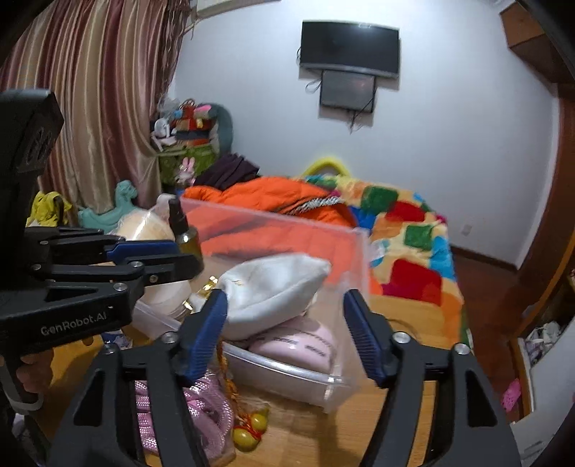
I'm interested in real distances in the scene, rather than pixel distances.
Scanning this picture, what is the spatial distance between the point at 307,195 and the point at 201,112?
5.359 ft

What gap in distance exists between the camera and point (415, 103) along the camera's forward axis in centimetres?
118.1

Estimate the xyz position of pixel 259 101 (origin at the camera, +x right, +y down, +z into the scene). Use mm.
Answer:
(-199, -1138, 1580)

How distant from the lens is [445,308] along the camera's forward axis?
15.82 inches

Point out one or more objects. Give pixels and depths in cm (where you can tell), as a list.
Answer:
- white cloth pouch (273, 287): 13.4 cm
- clear plastic bin (354, 258)
- yellow gourd charm (252, 429)
- coiled pink rope (201, 413)
- pink case (306, 345): 12.6 cm
- wooden bench (341, 436)

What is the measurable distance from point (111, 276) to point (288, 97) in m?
1.822

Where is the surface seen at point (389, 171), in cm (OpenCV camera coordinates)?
(81.9, -51.5, 152.4)

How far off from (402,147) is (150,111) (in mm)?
2170

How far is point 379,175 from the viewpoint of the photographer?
1565 millimetres

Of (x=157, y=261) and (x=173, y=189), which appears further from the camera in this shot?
(x=173, y=189)

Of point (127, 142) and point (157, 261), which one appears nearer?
point (157, 261)

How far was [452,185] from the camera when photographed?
1.352 meters

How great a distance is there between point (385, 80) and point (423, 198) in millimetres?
965

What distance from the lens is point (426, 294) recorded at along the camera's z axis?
439 mm

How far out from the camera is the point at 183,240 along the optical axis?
226mm

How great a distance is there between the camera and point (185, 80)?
1636 millimetres

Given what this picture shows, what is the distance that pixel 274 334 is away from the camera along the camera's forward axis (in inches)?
5.20

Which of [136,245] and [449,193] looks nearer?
[136,245]
